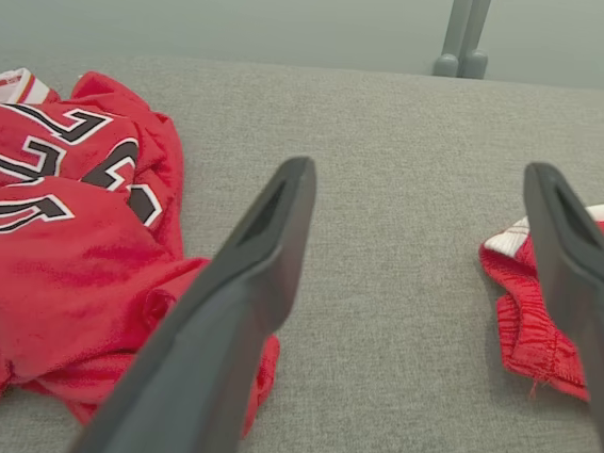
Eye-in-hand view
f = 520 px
Let me know how far beyond the surface at [417, 423] the surface at [226, 21] sits along the viewing direction. I need it in metres. -> 0.484 m
Please determine how far apart the surface at [491, 59] and the surface at [61, 149] are. I need it in metres. -> 0.692 m
Hey, which is nearer the camera, the surface at [408, 324] or the surface at [491, 59]? -> the surface at [408, 324]
Compute the depth of the surface at [79, 243] in camera coordinates. I need it in metres. -> 0.240 m
How far is the surface at [408, 324] away from the surface at [417, 423], in metres? -> 0.048 m
Give me the direct distance from the surface at [226, 21] to the surface at [431, 338]. I need it in metres. -> 0.594 m
Range to the surface at [61, 149], in metres? -> 0.287 m
